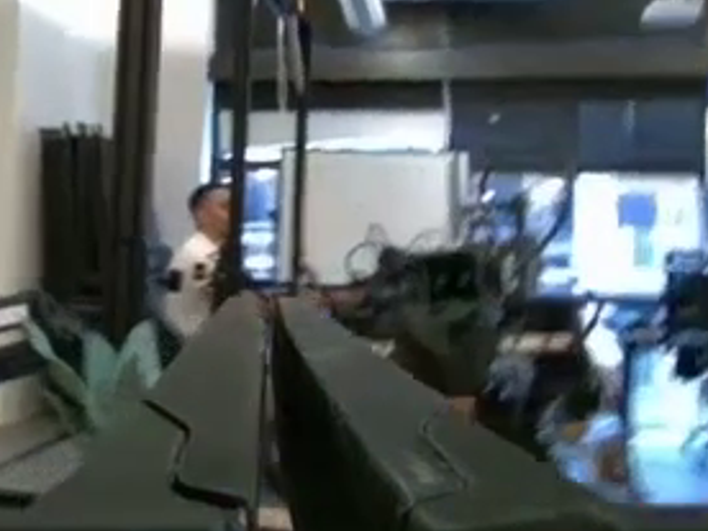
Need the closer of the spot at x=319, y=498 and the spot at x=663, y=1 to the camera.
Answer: spot at x=319, y=498
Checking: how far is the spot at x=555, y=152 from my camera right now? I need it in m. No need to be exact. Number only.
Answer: 4.4
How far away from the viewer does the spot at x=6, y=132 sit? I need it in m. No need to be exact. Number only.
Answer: 4.0
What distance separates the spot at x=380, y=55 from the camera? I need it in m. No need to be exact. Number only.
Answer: 4.4
